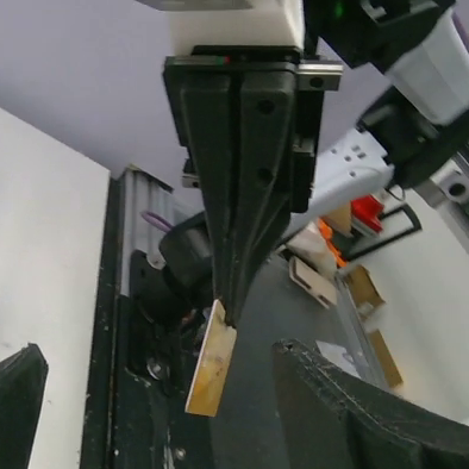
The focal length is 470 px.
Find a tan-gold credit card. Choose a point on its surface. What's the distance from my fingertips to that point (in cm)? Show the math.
Where the fingertips would meet: pixel (158, 350), depth ≈ 14.9 cm
Tan-gold credit card: pixel (211, 374), depth ≈ 23.9 cm
Ahead = object depth - fingertip depth = 23.9 - 14.9 = 9.0 cm
Right of the fingertips ≈ 2.3 cm
Down from the fingertips ≈ 2.4 cm
Straight-line distance = √(ahead² + right² + down²) = √(9.0² + 2.3² + 2.4²) = 9.6 cm
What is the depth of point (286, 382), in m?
0.13
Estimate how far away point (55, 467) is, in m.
0.39
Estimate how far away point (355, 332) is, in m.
0.95
